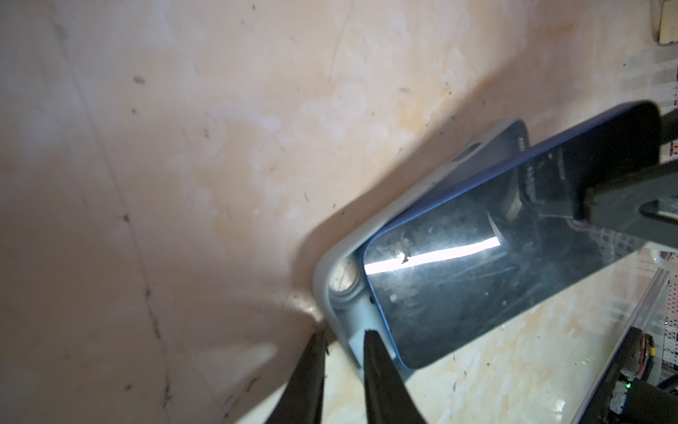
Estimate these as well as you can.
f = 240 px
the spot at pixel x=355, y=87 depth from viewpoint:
4 in.
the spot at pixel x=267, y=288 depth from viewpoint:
3 in.
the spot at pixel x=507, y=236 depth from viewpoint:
4 in.
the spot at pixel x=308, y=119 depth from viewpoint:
3 in.
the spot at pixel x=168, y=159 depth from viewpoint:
3 in.
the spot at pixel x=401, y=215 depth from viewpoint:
4 in.
